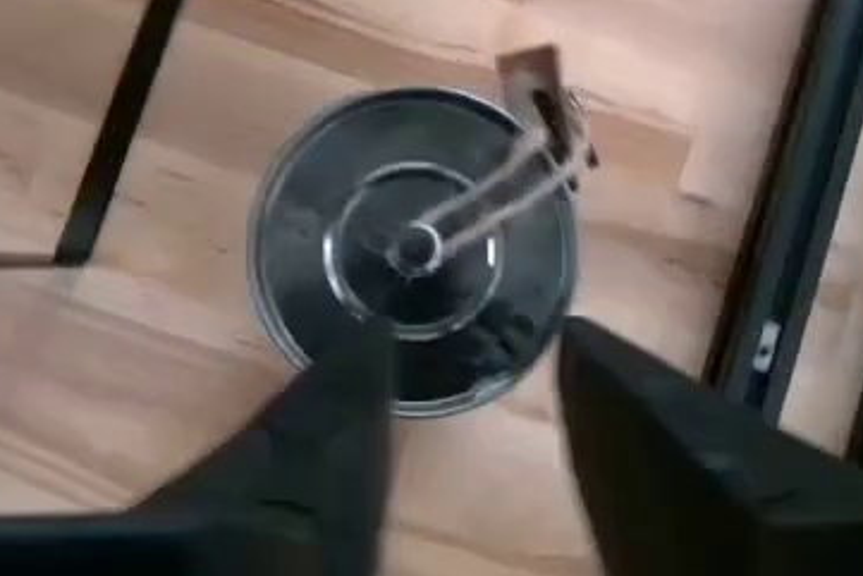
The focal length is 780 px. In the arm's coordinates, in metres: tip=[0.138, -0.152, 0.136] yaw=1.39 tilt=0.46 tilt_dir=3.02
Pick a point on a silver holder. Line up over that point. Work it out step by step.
Silver holder: at (412, 247)
Where the gripper would land: (472, 325)
Error right in the image ≈ -0.013 m
Error up in the image ≈ 0.018 m
Image right, in the arm's axes = (cos(yaw), sin(yaw)) = (cos(1.39), sin(1.39)) = (0.180, 0.984)
Image up, in the arm's axes = (-sin(yaw), cos(yaw)) = (-0.984, 0.180)
Move = error right * image right + error up * image up = -0.013 * (0.180, 0.984) + 0.018 * (-0.984, 0.180) = (-0.020, -0.010) m
New position = tip + move = (0.138, -0.152) + (-0.020, -0.010) = (0.118, -0.162) m
Distance to move = sqrt((-0.020)^2 + (-0.010)^2) = 0.022 m
Lined up before moving (within 0.02 m)? 0.022 >= 0.02, so no
